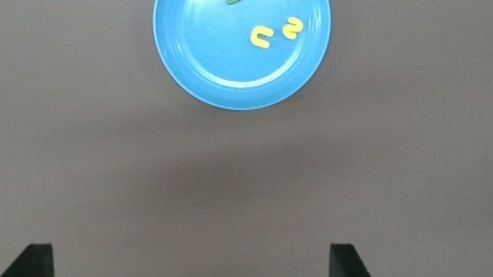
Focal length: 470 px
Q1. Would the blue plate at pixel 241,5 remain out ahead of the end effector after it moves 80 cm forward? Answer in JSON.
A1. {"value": false}

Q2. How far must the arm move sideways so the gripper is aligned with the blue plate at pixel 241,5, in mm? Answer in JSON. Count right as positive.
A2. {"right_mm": 31}

